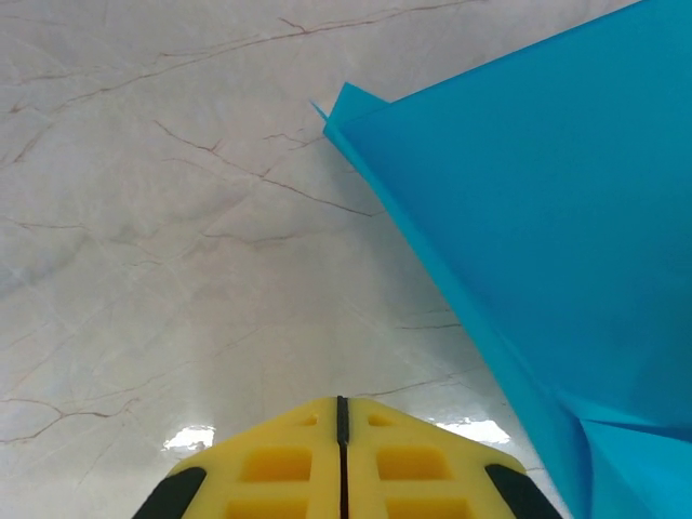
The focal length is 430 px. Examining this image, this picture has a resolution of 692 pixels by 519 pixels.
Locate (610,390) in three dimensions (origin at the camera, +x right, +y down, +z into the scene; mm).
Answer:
(80, 38, 124)

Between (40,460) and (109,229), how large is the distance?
0.06 m

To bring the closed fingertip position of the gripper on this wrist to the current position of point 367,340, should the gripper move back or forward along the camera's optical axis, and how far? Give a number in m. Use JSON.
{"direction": "forward", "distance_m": 0.024}

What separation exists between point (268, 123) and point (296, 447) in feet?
0.26

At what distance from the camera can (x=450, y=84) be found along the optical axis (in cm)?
11.5

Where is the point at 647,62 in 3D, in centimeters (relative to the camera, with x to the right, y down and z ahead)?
(8.6, -5.6, 11.8)

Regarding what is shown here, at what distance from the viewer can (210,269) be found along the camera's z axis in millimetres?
113

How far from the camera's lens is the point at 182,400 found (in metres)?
0.11

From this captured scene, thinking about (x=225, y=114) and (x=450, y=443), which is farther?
(x=225, y=114)

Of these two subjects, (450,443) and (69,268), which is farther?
(69,268)

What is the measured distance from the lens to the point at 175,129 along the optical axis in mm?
110

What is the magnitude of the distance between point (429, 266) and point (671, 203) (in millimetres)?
74

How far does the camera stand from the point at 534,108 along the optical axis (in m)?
0.12

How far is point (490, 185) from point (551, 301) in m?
0.04

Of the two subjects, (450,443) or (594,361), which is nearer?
(450,443)

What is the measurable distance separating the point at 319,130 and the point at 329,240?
2.9cm

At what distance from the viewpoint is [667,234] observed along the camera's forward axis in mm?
122

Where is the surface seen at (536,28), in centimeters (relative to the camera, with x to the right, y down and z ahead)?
(5.4, -6.4, 11.6)

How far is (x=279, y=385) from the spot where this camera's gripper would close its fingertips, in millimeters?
29

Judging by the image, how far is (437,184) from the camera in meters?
0.12

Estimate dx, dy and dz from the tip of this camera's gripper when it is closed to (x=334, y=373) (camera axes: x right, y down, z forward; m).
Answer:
(-0.002, -0.004, 0.024)

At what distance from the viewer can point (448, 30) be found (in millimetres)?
114

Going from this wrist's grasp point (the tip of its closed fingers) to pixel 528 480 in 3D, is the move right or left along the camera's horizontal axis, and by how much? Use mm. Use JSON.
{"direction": "right", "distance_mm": 26}

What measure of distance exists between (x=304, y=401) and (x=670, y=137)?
0.420ft

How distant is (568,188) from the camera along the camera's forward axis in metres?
0.12
